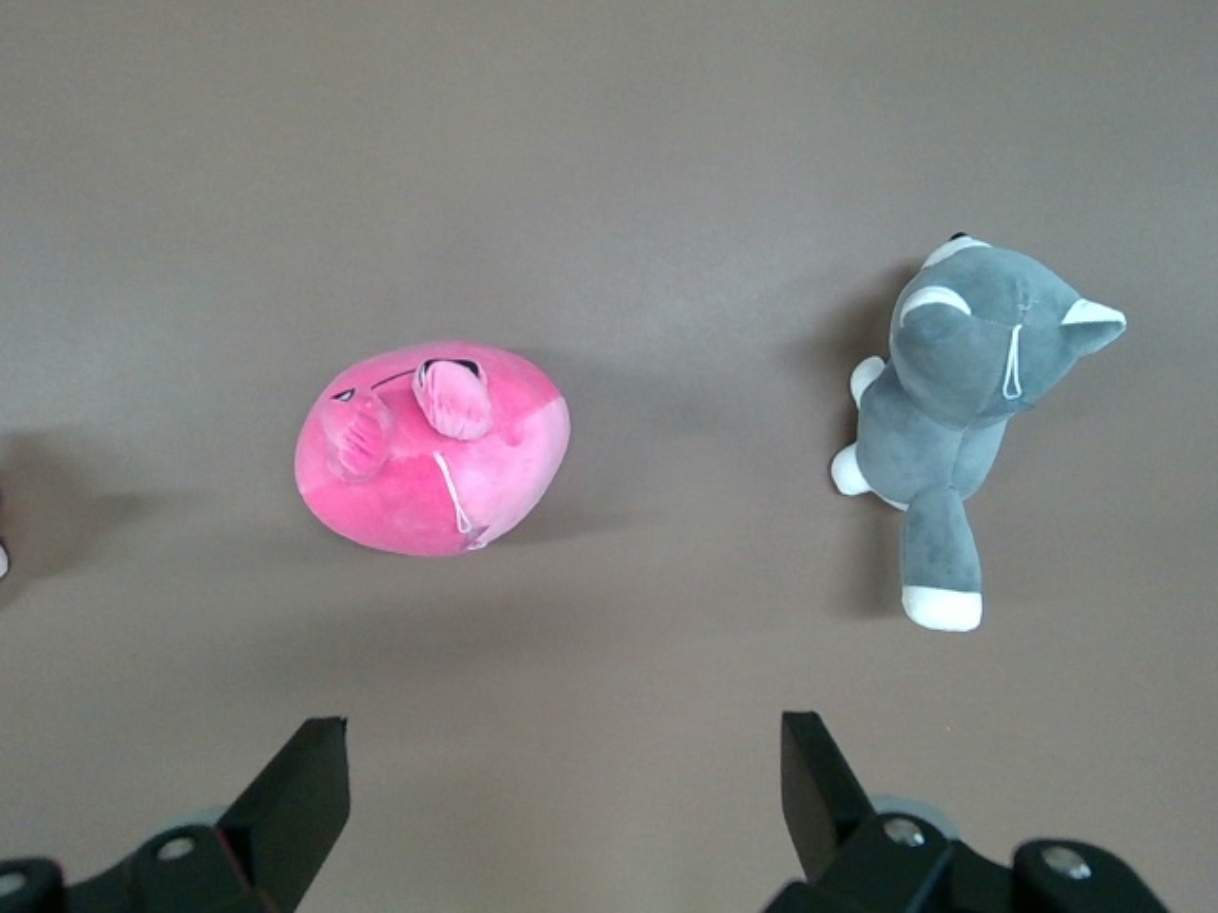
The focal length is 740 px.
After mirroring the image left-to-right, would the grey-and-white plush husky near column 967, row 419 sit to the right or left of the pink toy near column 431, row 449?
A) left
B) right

A

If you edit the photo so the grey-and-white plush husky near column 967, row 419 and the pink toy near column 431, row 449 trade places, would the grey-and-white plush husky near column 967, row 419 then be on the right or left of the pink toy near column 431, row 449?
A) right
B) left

B

